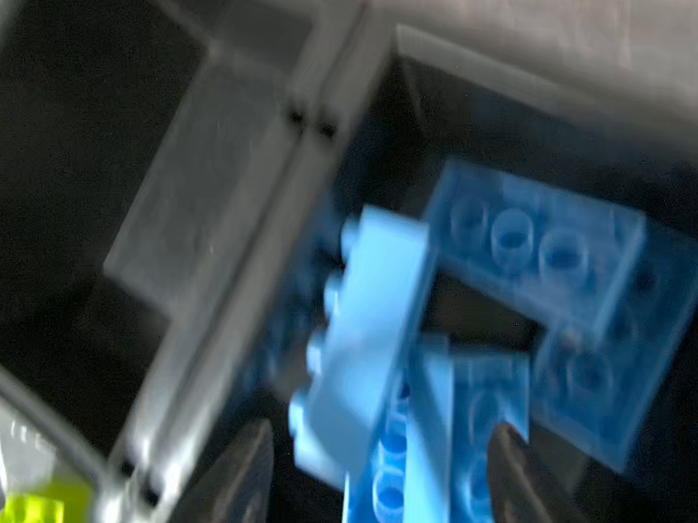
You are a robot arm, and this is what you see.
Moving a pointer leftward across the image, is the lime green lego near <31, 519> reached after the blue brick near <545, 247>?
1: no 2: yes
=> 2
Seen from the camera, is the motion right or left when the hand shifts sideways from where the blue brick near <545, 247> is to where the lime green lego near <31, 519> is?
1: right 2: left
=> 2
